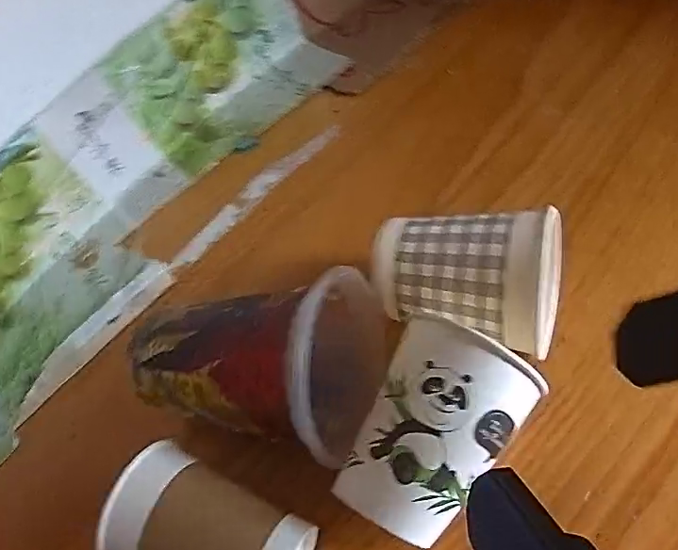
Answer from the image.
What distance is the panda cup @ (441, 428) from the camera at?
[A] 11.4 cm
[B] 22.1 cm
[B] 22.1 cm
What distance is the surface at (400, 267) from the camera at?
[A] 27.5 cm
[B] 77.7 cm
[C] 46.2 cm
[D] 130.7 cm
[A] 27.5 cm
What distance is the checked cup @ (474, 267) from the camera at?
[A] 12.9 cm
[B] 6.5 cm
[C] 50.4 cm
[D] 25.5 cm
[D] 25.5 cm
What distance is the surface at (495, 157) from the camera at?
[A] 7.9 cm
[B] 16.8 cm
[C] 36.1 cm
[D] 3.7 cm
[C] 36.1 cm
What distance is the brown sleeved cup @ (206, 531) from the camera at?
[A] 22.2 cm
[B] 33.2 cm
[A] 22.2 cm
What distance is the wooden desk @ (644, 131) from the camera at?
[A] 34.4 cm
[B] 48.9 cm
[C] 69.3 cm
[A] 34.4 cm
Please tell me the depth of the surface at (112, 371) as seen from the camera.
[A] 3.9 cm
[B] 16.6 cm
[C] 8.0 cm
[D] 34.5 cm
[D] 34.5 cm
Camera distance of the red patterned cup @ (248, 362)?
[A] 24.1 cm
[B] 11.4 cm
[A] 24.1 cm
